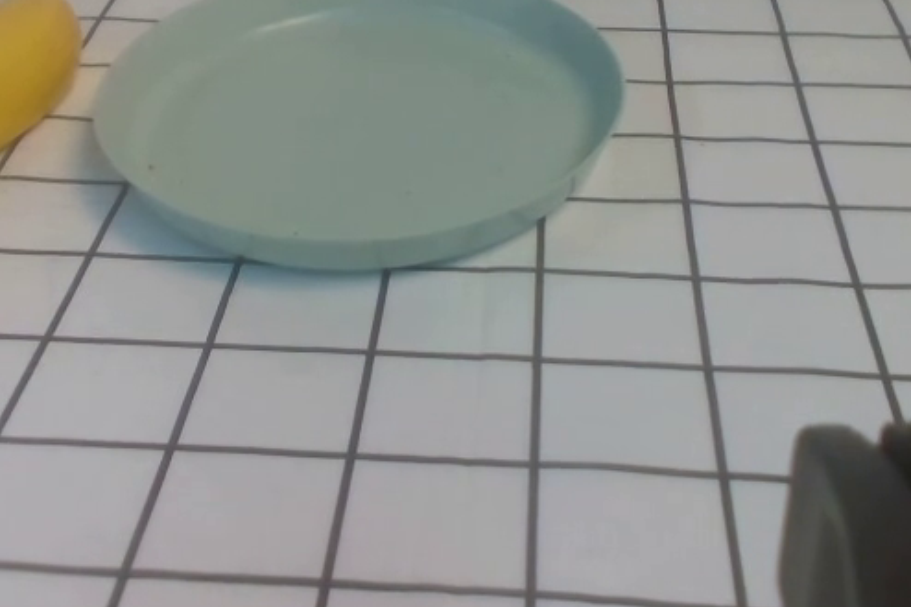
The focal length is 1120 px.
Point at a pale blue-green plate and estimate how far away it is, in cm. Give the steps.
Pixel: (353, 119)
Edge pixels: (94, 118), (615, 118)
Apparent size = 615 − 94 = 521 px
Real size ≈ 18.7 cm
Depth = focal length × real size ÷ apparent size = 1120 × 18.7 ÷ 521 = 40.2 cm
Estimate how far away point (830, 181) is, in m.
0.397
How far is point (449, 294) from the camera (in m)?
0.353
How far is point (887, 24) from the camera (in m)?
0.482
